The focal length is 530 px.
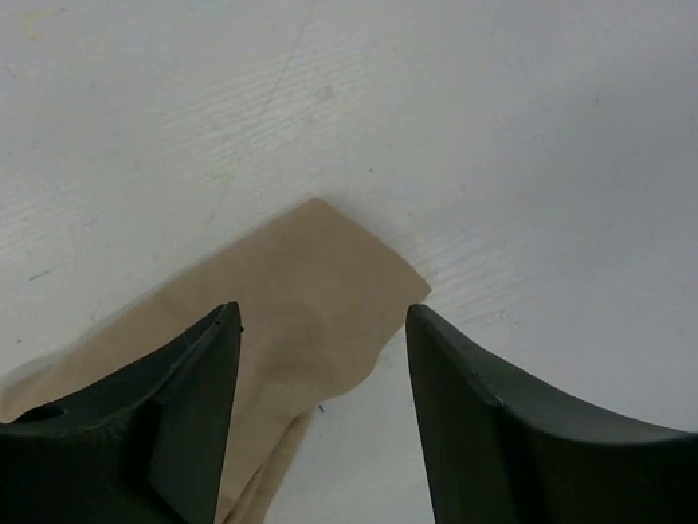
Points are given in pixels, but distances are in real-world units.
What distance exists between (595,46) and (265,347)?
0.206m

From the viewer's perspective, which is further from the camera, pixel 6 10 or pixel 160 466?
pixel 6 10

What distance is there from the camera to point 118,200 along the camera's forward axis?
22.7 centimetres

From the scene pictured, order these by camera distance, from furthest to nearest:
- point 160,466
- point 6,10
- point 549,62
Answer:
point 549,62, point 6,10, point 160,466

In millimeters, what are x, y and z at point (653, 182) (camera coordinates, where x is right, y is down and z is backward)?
(146, -39, -258)

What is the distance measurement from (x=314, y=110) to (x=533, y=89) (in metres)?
0.101

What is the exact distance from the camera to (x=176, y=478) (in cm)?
8.9

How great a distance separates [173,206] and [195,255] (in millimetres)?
24

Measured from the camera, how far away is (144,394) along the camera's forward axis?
8.3 cm

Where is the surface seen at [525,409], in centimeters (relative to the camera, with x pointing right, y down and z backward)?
(2.6, 2.2, -7.9)

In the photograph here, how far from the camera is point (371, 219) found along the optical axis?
243 millimetres

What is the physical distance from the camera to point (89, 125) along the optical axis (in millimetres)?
221

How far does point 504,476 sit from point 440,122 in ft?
0.634

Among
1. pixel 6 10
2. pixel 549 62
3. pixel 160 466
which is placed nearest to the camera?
pixel 160 466

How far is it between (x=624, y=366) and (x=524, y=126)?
13.0 cm

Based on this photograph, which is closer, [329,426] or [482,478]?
[482,478]

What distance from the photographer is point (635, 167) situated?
0.838ft

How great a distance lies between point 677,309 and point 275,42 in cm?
23.3

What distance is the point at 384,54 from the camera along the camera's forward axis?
0.233 m

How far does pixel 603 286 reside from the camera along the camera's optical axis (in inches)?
10.31

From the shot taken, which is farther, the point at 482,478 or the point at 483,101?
the point at 483,101

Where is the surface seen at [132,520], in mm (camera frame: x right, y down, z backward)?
(-29, 35, -69)

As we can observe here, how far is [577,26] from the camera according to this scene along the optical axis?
243 millimetres
